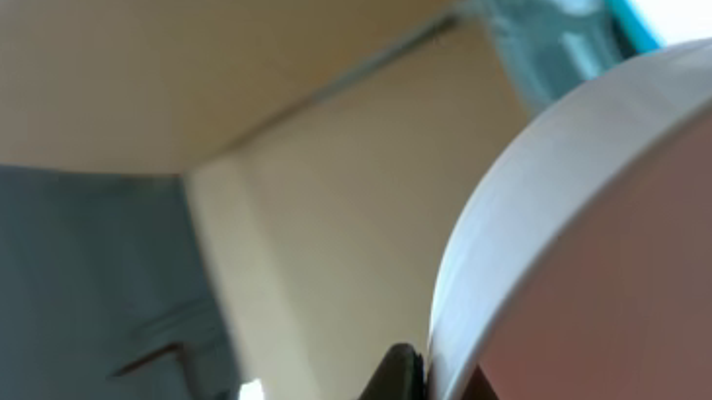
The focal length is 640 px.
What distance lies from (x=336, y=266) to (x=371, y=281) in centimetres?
6.5

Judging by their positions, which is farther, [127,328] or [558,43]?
[127,328]

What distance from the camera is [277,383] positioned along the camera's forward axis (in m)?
1.107

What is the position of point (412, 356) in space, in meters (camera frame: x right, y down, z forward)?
(0.008, 0.022, 0.090)

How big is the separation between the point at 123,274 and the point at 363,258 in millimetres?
1130

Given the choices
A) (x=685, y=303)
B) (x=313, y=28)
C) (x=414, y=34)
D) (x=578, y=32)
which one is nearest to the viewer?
(x=685, y=303)

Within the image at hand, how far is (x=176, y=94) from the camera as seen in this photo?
2.826 feet

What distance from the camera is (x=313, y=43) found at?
2.846 feet

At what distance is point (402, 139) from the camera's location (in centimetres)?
104.9

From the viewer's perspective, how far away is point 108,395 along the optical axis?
196.7 centimetres

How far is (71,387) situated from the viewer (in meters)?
1.970

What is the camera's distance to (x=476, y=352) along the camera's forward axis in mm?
73

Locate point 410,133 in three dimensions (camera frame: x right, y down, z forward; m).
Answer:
(0.093, -0.111, 1.045)

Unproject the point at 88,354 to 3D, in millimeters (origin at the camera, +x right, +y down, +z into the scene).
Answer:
(-765, 441, 1969)

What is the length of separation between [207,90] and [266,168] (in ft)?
0.812

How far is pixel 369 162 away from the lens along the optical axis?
1.066 meters

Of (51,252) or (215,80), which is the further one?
(51,252)

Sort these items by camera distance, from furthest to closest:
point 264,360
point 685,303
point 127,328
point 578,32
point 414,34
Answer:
point 127,328 → point 264,360 → point 414,34 → point 578,32 → point 685,303

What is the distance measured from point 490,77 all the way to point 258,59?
37.8 cm

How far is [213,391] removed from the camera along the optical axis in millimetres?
1954

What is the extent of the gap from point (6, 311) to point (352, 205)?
1371mm
